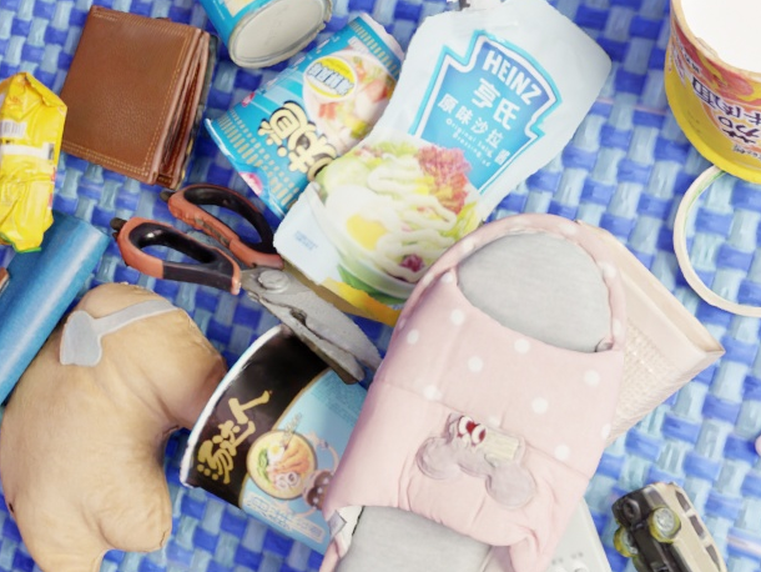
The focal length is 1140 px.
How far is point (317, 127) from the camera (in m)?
0.601
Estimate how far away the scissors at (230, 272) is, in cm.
63.6
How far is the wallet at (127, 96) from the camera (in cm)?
72.8
